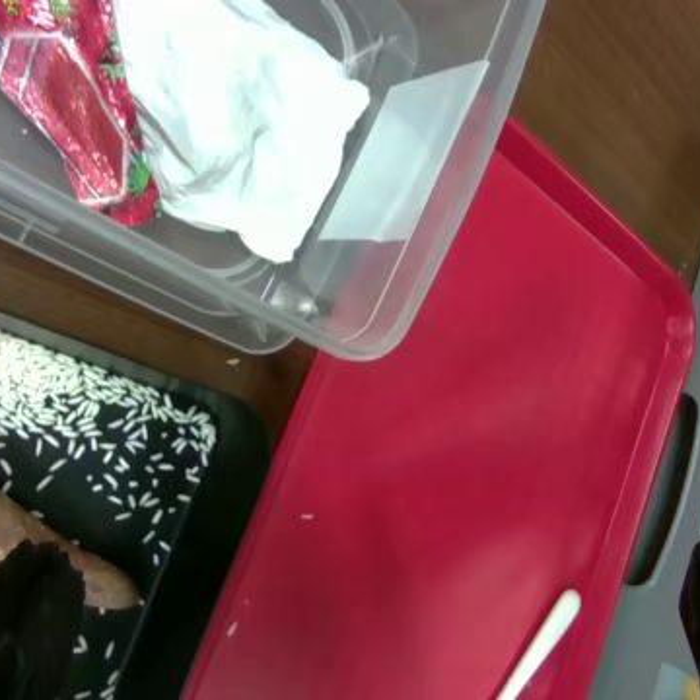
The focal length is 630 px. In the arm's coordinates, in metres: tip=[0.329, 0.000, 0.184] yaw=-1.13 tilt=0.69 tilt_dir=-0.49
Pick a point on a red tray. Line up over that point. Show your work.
Red tray: at (452, 504)
Going straight down, the gripper lands at: (113, 406)
Error right in the picture ≈ 0.186 m
Error up in the picture ≈ -0.072 m
Picture right, in the arm's axes = (cos(yaw), sin(yaw)) = (cos(-1.13), sin(-1.13)) = (0.427, -0.904)
Picture up, in the arm's axes = (-sin(yaw), cos(yaw)) = (0.904, 0.427)
Move = error right · picture right + error up · picture up = 0.186 · (0.427, -0.904) + (-0.072) · (0.904, 0.427) = (0.014, -0.199) m
Target = tip + move = (0.329, 0.000) + (0.014, -0.199) = (0.343, -0.199) m
Length of the move = √(0.014² + (-0.199)²) = 0.199 m
Lined up before moving (within 0.02 m)? 0.199 ≥ 0.02, so no
